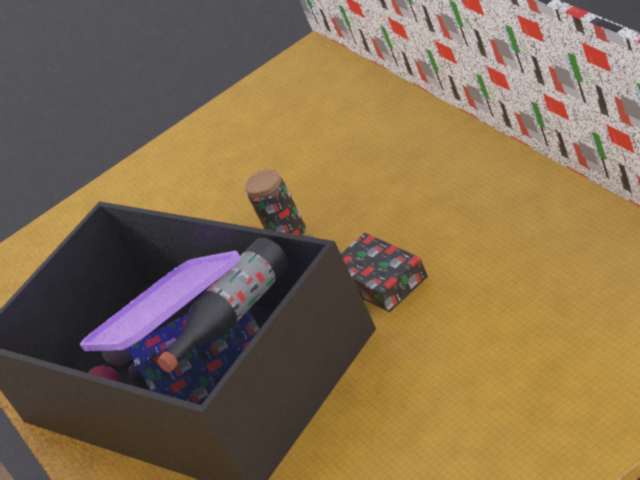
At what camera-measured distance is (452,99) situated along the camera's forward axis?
9.801 feet

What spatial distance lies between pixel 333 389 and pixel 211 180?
798mm

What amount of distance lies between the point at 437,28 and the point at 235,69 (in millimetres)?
2542

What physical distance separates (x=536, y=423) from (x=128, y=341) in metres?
0.69

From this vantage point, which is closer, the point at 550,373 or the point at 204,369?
the point at 550,373

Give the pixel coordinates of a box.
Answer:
[383,271]

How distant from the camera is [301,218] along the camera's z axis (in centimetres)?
284.6

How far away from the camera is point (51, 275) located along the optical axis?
8.926 feet

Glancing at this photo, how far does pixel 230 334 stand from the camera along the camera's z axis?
251.8 centimetres

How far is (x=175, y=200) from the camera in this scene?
3119 mm

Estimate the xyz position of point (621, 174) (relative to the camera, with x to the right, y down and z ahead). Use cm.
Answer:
(54.1, -11.8, 253.6)

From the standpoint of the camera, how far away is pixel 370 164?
2954 mm

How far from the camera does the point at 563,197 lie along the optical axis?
2650 millimetres

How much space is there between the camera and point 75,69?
5.78m

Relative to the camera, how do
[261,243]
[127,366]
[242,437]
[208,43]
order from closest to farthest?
[242,437] → [261,243] → [127,366] → [208,43]

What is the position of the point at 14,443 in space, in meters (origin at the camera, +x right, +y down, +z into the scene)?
(-0.893, 0.595, 4.129)

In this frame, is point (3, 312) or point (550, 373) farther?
point (3, 312)

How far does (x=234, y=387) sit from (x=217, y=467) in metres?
0.16

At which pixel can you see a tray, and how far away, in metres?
(159, 302), 2.553 metres
